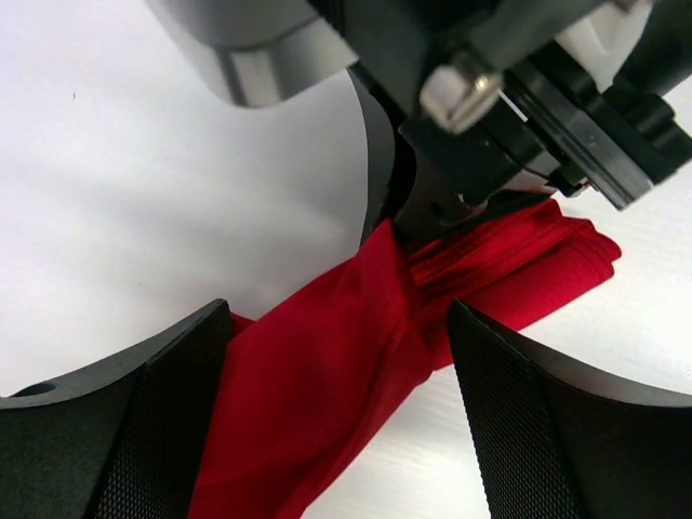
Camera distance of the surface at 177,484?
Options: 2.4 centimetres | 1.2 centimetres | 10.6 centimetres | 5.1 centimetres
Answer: 10.6 centimetres
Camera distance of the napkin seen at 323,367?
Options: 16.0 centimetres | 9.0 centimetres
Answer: 16.0 centimetres
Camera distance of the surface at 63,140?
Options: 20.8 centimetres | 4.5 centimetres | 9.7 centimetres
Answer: 20.8 centimetres
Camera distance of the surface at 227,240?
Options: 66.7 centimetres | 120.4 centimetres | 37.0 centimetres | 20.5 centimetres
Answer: 20.5 centimetres
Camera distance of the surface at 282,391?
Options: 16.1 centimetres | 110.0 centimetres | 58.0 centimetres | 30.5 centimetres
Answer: 16.1 centimetres
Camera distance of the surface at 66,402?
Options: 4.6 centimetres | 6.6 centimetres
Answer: 6.6 centimetres
